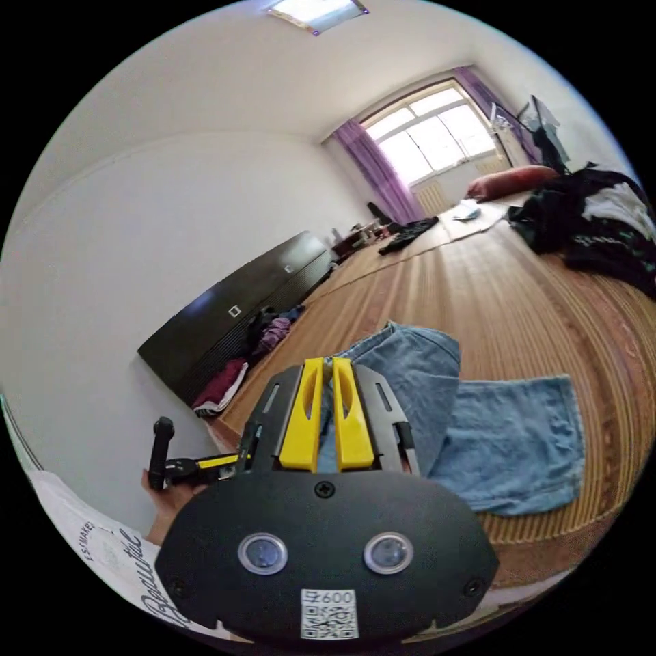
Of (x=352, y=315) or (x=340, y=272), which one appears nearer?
(x=352, y=315)

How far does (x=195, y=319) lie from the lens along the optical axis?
3.883 ft

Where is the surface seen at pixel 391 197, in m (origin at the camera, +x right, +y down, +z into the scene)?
(1.302, -2.693, 3.045)

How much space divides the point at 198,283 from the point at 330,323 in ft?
3.706

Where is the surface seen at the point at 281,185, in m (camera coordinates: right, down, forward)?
(-0.531, -1.915, 1.972)

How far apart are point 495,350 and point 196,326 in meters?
1.512

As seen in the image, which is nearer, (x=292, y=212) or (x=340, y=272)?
(x=340, y=272)

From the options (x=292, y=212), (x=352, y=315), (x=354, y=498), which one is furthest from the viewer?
(x=292, y=212)

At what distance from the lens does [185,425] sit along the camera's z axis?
1072 mm

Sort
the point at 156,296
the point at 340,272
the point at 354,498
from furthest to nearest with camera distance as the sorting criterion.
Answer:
the point at 340,272 → the point at 156,296 → the point at 354,498

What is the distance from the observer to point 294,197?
2079 mm

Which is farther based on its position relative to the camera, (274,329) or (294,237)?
(294,237)

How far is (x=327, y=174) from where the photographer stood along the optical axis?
8.911 feet

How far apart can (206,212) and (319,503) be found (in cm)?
203.1

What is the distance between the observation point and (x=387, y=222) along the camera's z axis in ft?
11.034

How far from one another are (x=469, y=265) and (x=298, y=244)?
5.864 feet

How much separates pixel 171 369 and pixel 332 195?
10.458ft

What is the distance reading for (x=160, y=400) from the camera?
98.6cm

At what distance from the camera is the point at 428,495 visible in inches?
1.52

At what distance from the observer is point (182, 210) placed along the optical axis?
1.182m

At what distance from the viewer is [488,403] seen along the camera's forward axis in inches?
8.35

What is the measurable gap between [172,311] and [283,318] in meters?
0.823

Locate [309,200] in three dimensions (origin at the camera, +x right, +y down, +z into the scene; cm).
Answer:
(-19.2, -186.9, 226.5)
